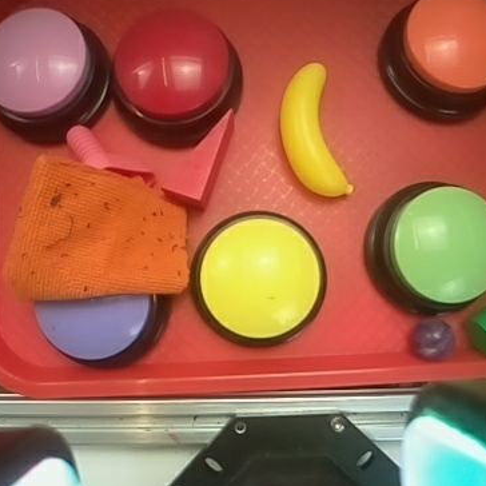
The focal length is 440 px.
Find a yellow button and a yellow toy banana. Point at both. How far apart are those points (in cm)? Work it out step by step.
Yellow button: at (259, 275), depth ~ 26.1 cm
Yellow toy banana: at (311, 128), depth ~ 27.4 cm
Difference across the image ~ 9.8 cm
Depth difference = 27.4 - 26.1 = 1.3 cm
Total distance = sqrt(difference across the image**2 + depth difference**2) = sqrt(9.8**2 + 1.3**2) = 9.9 cm
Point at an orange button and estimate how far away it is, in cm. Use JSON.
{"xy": [457, 39], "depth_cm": 26.4}
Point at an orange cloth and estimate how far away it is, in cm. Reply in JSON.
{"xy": [99, 232], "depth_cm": 23.7}
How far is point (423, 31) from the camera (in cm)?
26.6
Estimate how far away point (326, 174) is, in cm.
27.5
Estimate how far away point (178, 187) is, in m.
0.268
